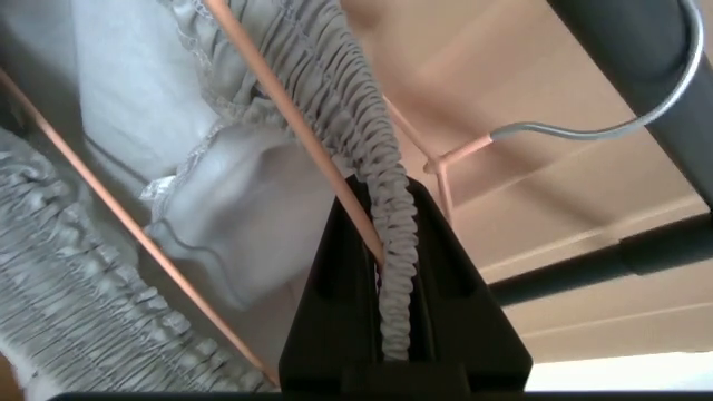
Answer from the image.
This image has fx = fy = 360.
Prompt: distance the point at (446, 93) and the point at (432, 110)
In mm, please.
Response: 26 mm

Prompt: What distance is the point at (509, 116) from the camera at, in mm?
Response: 349 mm

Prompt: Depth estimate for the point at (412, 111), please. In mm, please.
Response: 367 mm

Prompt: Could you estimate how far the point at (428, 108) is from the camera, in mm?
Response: 358 mm

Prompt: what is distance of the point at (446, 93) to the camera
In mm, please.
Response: 338 mm

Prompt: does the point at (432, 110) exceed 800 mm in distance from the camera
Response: No

